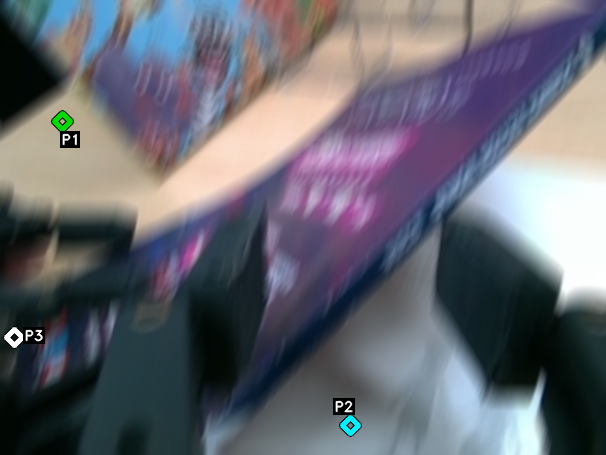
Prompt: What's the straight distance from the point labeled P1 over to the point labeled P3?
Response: 32.9 cm

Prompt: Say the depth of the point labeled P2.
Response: 12.7 cm

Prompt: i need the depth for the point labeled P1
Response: 43.2 cm

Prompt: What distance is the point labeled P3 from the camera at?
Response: 17.1 cm

